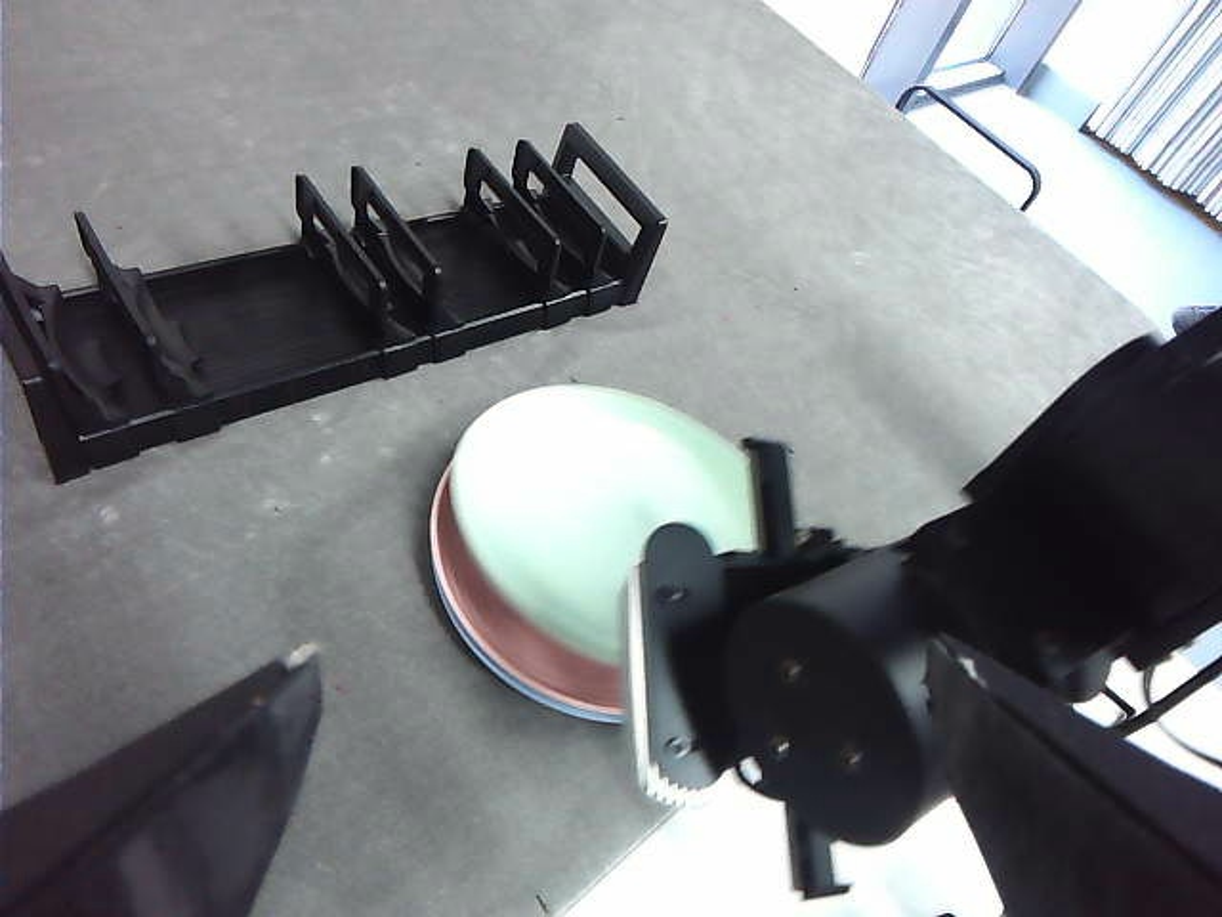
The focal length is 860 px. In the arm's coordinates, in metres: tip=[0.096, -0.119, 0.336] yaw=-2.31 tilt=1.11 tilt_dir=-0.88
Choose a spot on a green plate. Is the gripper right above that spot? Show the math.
Green plate: at (585, 507)
Where the gripper would land: below the image
Gap right in the image ~ 0.051 m
Gap up in the image ~ 0.251 m
Image right, in the arm's axes = (cos(yaw), sin(yaw)) = (cos(-2.31), sin(-2.31)) = (-0.674, -0.739)
Image up, in the arm's axes = (-sin(yaw), cos(yaw)) = (0.739, -0.674)
Move = gap right * image right + gap up * image up = 0.051 * (-0.674, -0.739) + 0.251 * (0.739, -0.674) = (0.151, -0.207) m
New position = tip + move = (0.096, -0.119) + (0.151, -0.207) = (0.247, -0.326) m
Distance to move = sqrt(0.151**2 + (-0.207)**2) = 0.256 m
Lined up (within 0.02 m)? 0.256 >= 0.02, so no
